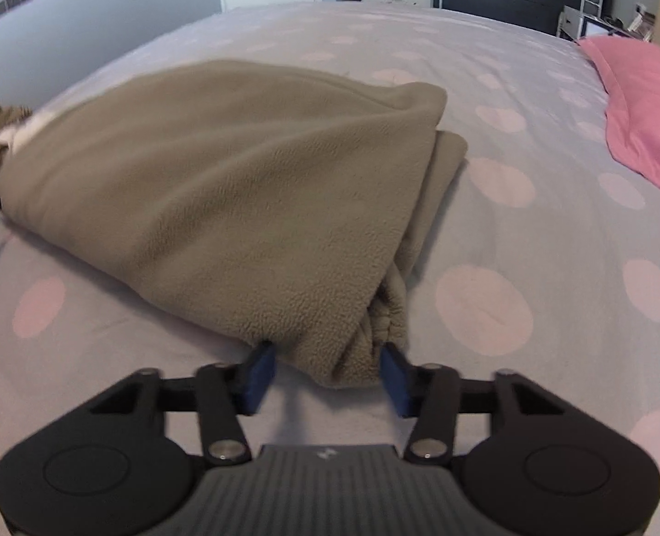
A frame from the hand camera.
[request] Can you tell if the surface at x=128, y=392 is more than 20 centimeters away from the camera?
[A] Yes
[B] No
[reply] [B]
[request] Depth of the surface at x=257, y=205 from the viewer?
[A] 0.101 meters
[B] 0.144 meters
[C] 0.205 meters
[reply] [C]
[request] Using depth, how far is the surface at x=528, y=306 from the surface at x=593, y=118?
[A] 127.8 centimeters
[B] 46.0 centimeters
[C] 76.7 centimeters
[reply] [B]
